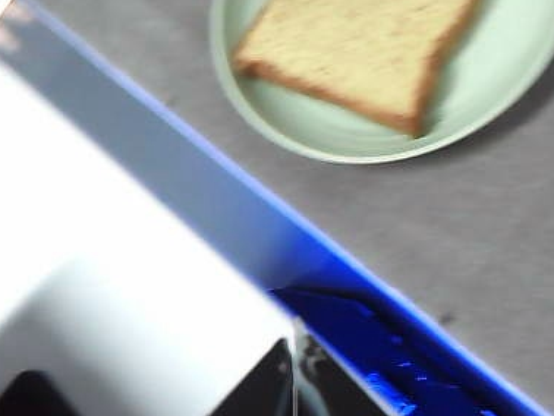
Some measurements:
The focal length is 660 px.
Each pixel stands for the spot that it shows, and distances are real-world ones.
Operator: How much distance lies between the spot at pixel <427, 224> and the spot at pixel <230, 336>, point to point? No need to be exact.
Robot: 12 centimeters
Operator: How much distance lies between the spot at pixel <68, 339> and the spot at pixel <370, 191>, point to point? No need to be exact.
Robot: 20 centimeters
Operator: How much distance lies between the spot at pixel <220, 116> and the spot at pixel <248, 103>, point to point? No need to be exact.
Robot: 3 centimeters
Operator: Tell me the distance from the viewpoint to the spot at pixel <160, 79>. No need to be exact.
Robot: 43 centimeters
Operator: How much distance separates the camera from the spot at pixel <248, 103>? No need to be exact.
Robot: 38 centimeters
